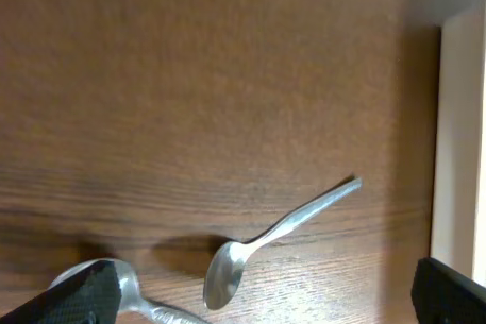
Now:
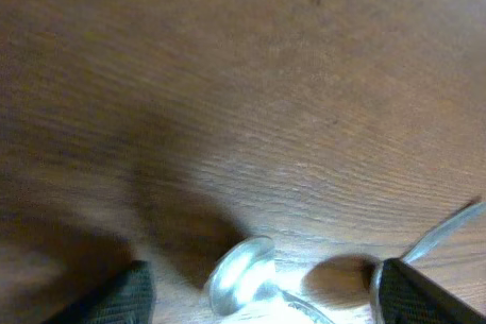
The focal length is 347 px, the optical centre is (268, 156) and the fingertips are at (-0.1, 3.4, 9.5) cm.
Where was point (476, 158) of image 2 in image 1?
[344, 142]
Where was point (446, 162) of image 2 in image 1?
[304, 147]
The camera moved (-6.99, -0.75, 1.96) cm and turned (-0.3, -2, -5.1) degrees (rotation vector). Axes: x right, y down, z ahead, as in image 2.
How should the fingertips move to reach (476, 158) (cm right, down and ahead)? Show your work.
Same point in image 1: (344, 142)
Lens distortion: small
Without the rotation = (344, 142) rotated by (0.3, 2, 5.1) degrees = (358, 147)
Disparity in x = 358 - 476 = -118 px
Pixels from centre = 358 - 268 = 90 px
Depth = (focal length * move right - pixels from centre * move ahead) / disparity = (347 * (-6.99) - 90 * 1.96) / (-118) = (-2425.53 - 176.4) / (-118) = -2601.93 / (-118) = 22.1 cm
Right of the camera ≈ 13.4 cm
Down from the camera ≈ 0.2 cm
From the fingertips = (right, down, depth) - fingertips = (13.4, 0.2, 22.1) - (-0.1, 3.4, 9.5) = (13.5, -3.2, 12.6) cm
Between the fingers? no
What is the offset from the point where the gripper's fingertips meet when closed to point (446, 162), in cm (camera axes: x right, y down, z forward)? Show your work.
Same point in image 1: (304, 147)
Lens distortion: small
Without the rotation = (304, 147) rotated by (0.3, 2, 5.1) degrees = (317, 149)
Disparity in x = 317 - 446 = -129 px
Pixels from centre = 317 - 268 = 49 px
Depth = (focal length * move right - pixels from centre * move ahead) / disparity = (347 * (-6.99) - 49 * 1.96) / (-129) = (-2425.53 - 96.04) / (-129) = -2521.57 / (-129) = 19.5 cm
Right of the camera = (x - centre x) * depth / focal length = (446 - 268) * 19.5 / 347 = 10.0 cm
Down from the camera = (y - centre y) * depth / focal length = (162 - 156) * 19.5 / 347 = 0.3 cm
From the fingertips = (right, down, depth) - fingertips = (10.0, 0.3, 19.5) - (-0.1, 3.4, 9.5) = (10.1, -3.1, 10.0) cm
Between the fingers? no
